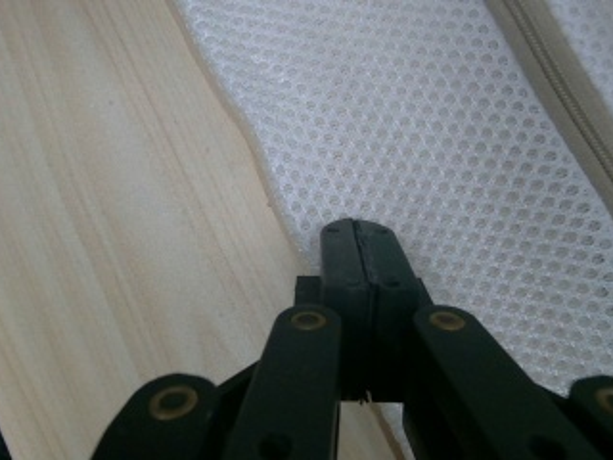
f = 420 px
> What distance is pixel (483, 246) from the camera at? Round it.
Approximately 11 cm.
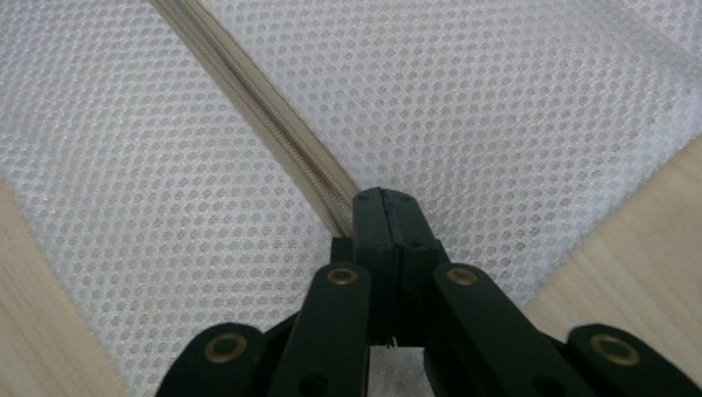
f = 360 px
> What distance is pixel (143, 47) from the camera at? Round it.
Approximately 13 cm.
